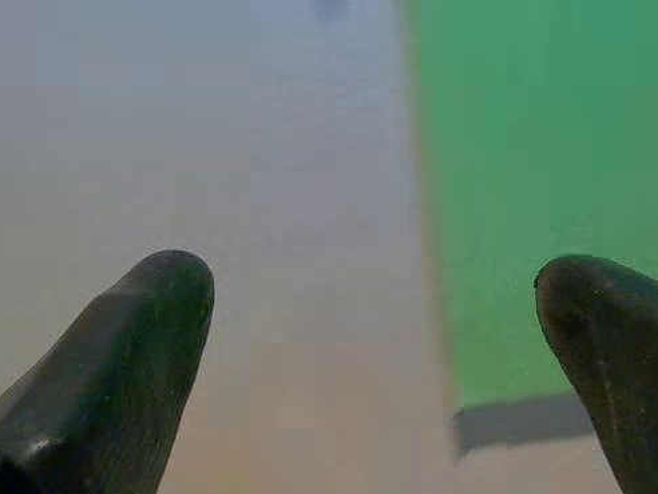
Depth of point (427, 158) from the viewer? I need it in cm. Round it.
28 centimeters

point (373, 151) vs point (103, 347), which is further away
point (373, 151)

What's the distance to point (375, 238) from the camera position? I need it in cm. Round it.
32 centimeters

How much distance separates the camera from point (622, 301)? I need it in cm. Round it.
8 centimeters

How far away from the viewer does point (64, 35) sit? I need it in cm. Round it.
25 centimeters

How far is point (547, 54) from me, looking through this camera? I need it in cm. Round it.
25 centimeters

